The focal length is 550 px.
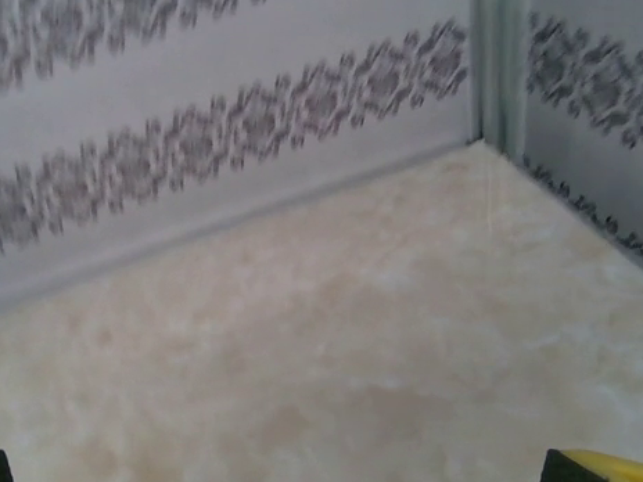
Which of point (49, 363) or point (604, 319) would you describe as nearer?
point (604, 319)

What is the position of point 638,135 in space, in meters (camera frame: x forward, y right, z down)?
(0.392, 0.214, -0.071)

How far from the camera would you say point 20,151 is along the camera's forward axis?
17.33 inches

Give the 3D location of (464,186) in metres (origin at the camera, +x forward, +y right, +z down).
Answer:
(0.478, 0.121, -0.046)

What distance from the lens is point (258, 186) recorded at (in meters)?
0.519

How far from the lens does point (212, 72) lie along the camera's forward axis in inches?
17.91

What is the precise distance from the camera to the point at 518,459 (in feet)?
0.933

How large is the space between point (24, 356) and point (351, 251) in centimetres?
27.8

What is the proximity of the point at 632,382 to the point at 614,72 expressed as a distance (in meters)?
0.215

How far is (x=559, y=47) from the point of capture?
44.5 centimetres

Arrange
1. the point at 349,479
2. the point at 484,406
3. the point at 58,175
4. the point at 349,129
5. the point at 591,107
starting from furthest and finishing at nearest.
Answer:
the point at 349,129 > the point at 58,175 > the point at 591,107 > the point at 484,406 > the point at 349,479

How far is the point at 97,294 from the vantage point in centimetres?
46.0

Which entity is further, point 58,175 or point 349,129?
point 349,129

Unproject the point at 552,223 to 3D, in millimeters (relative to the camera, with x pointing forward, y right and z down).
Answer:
(420, 170, -12)

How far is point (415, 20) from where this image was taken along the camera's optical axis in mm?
482

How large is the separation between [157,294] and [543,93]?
0.366 meters

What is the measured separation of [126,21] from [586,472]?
0.432 m

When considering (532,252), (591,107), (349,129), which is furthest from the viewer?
(349,129)

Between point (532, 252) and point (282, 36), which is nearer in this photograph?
point (532, 252)

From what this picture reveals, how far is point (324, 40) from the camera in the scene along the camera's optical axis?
469 mm

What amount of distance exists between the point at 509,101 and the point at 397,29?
0.407 ft

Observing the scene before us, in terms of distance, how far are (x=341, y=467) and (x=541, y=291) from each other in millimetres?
178

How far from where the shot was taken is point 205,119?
1.554 feet
